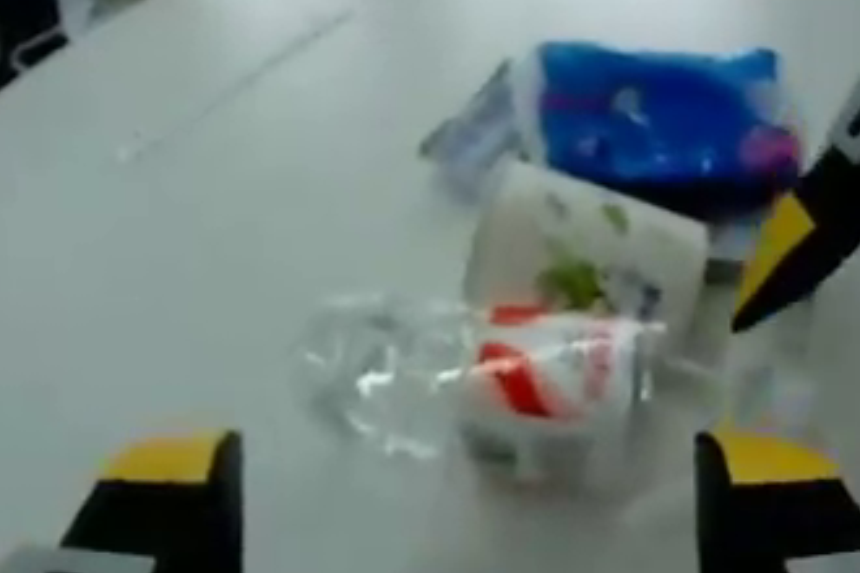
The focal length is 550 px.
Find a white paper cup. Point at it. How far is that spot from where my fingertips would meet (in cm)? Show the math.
Where the fingertips would meet: at (454, 419), depth: about 12.4 cm
White paper cup: at (561, 243), depth: about 18.8 cm
Ahead = object depth - fingertip depth = 18.8 - 12.4 = 6.4 cm
Right of the fingertips: about 3.6 cm
Down from the fingertips: about -3.8 cm
Total distance = sqrt(ahead^2 + right^2 + down^2) = sqrt(6.4^2 + 3.6^2 + (-3.8)^2) = 8.3 cm
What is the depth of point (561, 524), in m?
0.166
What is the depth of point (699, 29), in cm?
43.2
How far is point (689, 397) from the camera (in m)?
0.194
